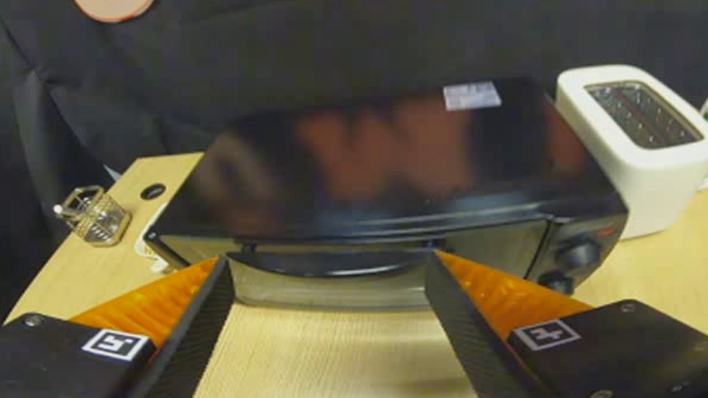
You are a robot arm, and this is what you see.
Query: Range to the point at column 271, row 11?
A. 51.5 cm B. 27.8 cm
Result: A. 51.5 cm
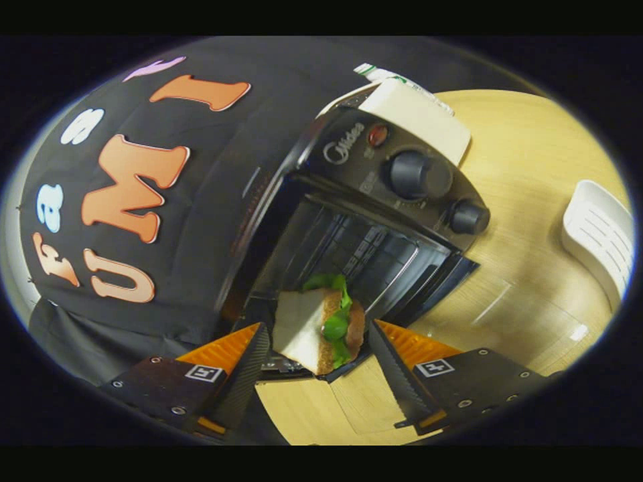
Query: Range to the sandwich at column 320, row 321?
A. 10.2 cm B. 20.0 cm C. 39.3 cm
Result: B. 20.0 cm
